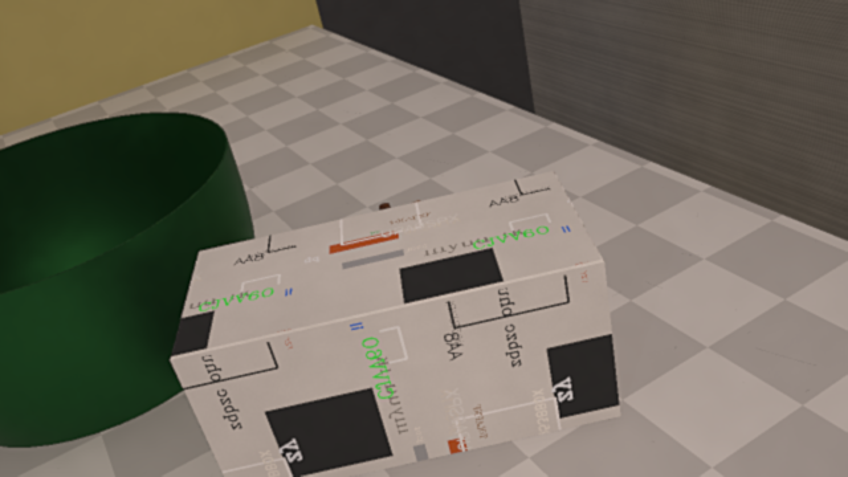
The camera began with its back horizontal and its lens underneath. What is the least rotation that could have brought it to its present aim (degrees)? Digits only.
60

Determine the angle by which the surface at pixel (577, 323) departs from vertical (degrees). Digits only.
0

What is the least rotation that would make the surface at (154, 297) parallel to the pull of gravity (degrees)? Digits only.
4

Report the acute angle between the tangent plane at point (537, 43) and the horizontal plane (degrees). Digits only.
90

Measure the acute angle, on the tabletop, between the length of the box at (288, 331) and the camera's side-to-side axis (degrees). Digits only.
6

